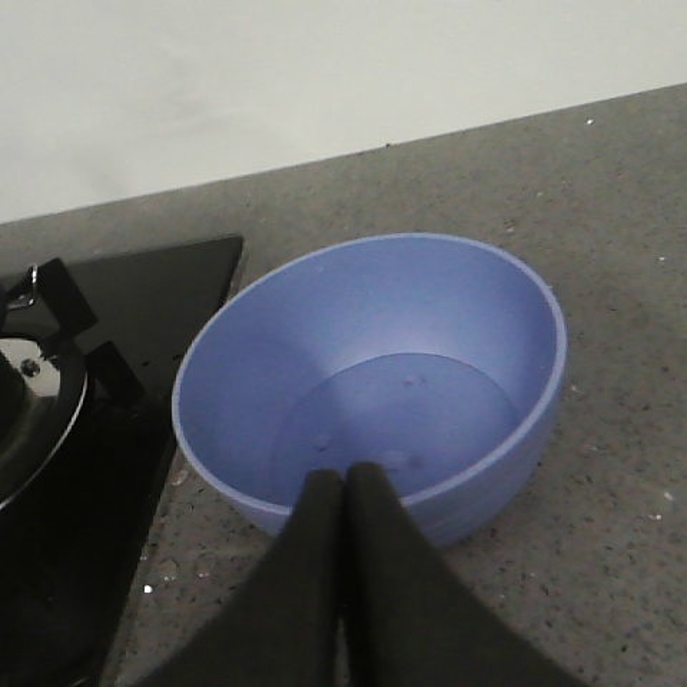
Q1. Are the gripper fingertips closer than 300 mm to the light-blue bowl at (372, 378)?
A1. yep

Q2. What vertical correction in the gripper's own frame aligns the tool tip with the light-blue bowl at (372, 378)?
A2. down 68 mm

